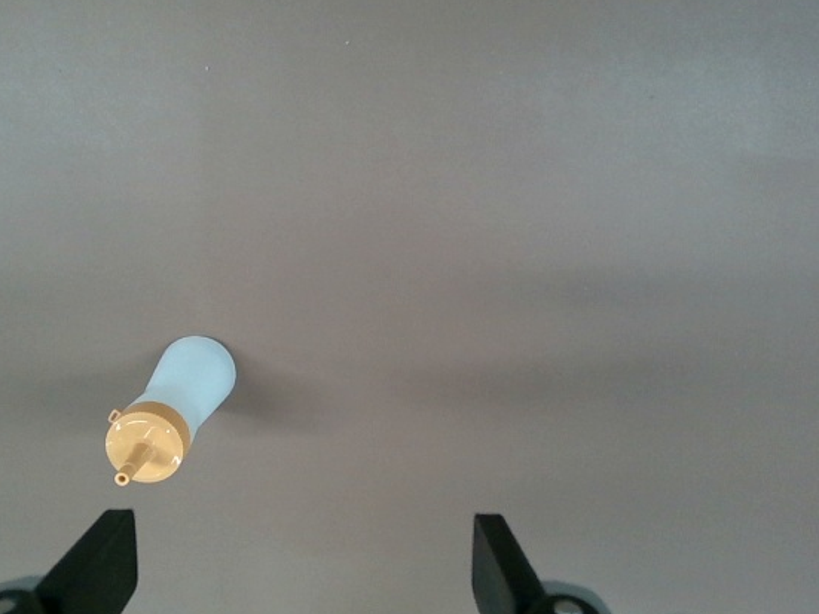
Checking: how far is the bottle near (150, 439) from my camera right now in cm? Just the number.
38.4
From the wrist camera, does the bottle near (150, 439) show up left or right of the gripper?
left
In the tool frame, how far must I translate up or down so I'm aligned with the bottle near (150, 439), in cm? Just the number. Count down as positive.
4.8
